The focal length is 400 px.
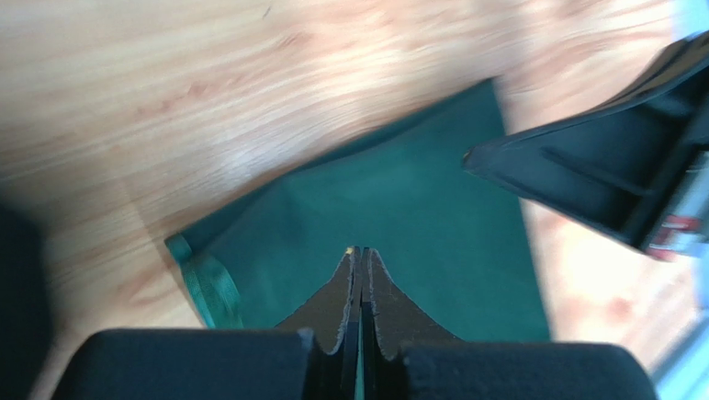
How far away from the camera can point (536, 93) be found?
32.5cm

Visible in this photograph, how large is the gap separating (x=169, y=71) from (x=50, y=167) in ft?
0.23

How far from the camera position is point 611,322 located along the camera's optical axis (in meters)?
0.41

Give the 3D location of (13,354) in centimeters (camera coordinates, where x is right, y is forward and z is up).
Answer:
(-15.6, 18.2, -7.1)

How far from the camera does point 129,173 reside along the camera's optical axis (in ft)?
0.65

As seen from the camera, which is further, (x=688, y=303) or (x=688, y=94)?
(x=688, y=303)

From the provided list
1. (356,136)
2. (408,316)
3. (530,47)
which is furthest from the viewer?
(530,47)

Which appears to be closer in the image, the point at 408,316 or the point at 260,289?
the point at 408,316

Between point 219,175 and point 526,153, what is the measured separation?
0.16 metres

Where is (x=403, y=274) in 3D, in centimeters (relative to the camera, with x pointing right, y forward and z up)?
(3.5, 28.0, -5.3)

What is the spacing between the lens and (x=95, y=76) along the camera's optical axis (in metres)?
0.19

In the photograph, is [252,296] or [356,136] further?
[356,136]

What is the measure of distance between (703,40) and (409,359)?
21.9cm

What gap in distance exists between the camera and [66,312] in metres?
0.19

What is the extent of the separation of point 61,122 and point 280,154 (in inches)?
4.07

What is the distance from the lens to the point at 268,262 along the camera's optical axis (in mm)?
234

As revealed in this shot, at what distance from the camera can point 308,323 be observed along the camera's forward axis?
80mm

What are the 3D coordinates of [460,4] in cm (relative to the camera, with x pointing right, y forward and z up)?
(7.6, 28.1, 13.9)

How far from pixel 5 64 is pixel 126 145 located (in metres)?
0.05

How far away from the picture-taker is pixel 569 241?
14.35 inches

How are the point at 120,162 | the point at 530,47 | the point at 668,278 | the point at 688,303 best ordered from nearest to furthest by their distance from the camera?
the point at 120,162 → the point at 530,47 → the point at 668,278 → the point at 688,303

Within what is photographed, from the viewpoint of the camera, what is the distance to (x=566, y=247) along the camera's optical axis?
364 mm

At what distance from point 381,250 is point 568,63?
23.8cm
